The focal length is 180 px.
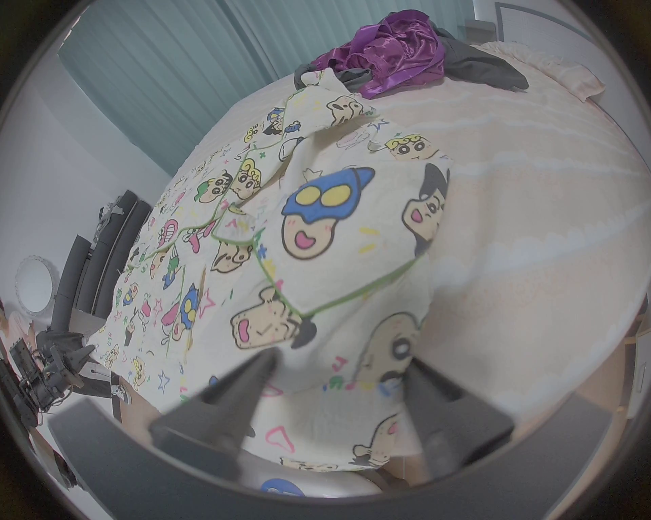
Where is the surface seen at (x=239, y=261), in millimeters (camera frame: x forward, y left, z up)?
(122, 63, -1)

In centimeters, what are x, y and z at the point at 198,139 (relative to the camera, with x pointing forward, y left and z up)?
(130.0, 127.1, 121.3)

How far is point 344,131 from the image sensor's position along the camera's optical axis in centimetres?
16.2

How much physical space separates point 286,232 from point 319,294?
0.032 metres

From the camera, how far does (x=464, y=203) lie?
93mm

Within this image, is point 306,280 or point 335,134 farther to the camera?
point 335,134

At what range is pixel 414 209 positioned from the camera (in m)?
0.075

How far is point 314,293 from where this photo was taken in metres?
0.079

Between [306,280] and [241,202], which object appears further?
[241,202]

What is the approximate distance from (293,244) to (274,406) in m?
0.083

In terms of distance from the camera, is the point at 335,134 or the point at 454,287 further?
the point at 335,134

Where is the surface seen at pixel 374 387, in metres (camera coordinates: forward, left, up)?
(0.066, -0.022, -0.057)

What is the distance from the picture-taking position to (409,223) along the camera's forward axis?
7.5 cm

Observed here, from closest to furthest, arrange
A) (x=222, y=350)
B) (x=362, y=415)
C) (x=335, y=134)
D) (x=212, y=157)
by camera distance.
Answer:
(x=362, y=415) < (x=222, y=350) < (x=335, y=134) < (x=212, y=157)

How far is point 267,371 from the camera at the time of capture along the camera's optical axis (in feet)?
0.242

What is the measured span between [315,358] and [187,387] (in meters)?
0.122

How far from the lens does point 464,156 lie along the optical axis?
0.109m

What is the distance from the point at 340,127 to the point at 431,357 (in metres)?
0.208

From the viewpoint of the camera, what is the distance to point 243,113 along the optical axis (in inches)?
19.33

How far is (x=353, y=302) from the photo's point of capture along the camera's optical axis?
7.9 centimetres

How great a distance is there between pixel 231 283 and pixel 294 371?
0.250ft

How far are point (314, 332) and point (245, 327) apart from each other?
0.043 meters

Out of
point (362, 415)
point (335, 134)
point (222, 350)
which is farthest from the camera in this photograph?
point (335, 134)
